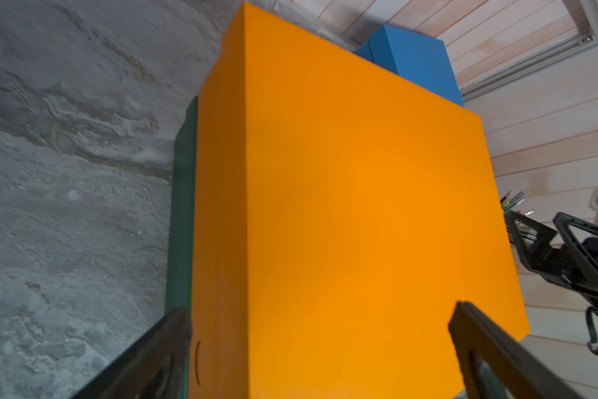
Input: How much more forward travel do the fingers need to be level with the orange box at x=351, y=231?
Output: approximately 7.9 centimetres
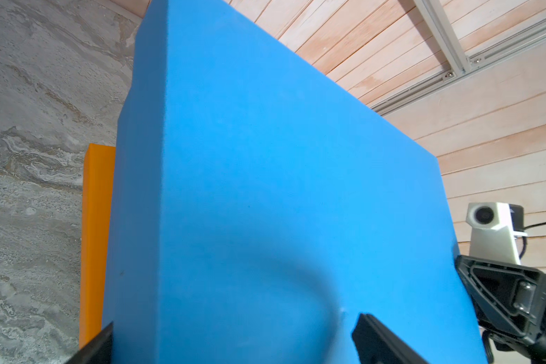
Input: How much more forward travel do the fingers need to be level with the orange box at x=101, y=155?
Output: approximately 10.2 centimetres
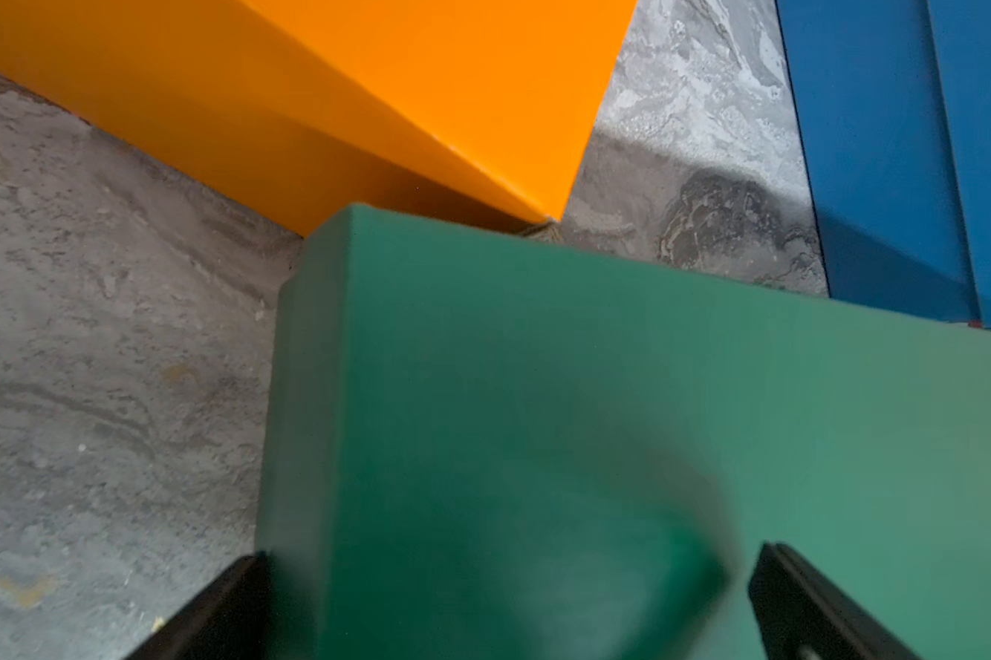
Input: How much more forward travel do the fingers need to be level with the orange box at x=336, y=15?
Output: approximately 3.0 centimetres
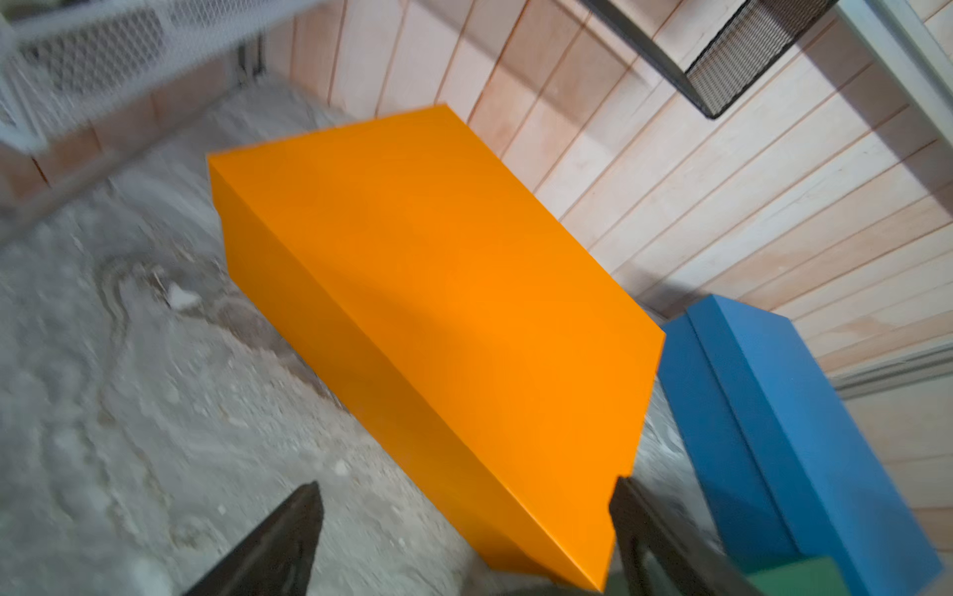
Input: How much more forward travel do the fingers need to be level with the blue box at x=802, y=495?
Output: approximately 16.1 centimetres
